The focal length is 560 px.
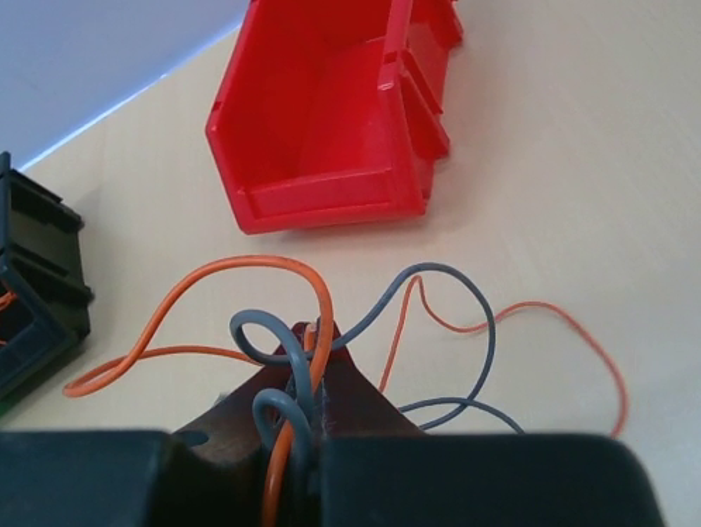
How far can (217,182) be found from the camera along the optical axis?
419 millimetres

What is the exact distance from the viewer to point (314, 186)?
30.4cm

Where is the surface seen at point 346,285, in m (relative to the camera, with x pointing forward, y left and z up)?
(0.318, 0.002, -0.012)

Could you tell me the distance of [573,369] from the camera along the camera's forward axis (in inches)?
9.48

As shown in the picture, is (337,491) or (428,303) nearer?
(337,491)

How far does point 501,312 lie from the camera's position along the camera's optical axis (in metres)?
0.27

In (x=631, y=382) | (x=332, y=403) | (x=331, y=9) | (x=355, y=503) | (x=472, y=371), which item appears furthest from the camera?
(x=331, y=9)

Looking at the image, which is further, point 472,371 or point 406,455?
point 472,371

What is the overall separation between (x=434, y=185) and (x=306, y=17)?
164 mm

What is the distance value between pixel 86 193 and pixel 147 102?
0.346ft

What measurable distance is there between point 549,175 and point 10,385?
0.37 metres

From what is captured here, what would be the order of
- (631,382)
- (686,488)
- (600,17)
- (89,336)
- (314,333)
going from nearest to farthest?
1. (314,333)
2. (686,488)
3. (631,382)
4. (600,17)
5. (89,336)

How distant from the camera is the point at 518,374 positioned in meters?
0.25

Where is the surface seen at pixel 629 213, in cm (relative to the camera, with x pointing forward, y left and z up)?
(26.0, -12.9, 2.3)

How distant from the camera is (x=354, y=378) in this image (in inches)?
4.00

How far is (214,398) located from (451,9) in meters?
0.27

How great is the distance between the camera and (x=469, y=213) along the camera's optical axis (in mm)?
301

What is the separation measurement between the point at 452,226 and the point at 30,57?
44.0 cm

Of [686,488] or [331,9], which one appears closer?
[686,488]

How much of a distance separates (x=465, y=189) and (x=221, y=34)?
1.075 ft

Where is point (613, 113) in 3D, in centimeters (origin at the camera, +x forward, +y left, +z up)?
(28.8, -13.5, 7.7)

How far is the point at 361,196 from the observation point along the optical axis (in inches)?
11.57

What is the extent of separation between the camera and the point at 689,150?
260 millimetres
